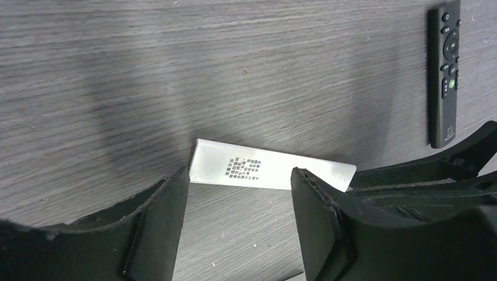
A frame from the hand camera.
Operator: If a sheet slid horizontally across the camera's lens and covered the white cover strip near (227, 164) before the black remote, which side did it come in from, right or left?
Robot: left
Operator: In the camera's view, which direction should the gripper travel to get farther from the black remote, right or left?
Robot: left
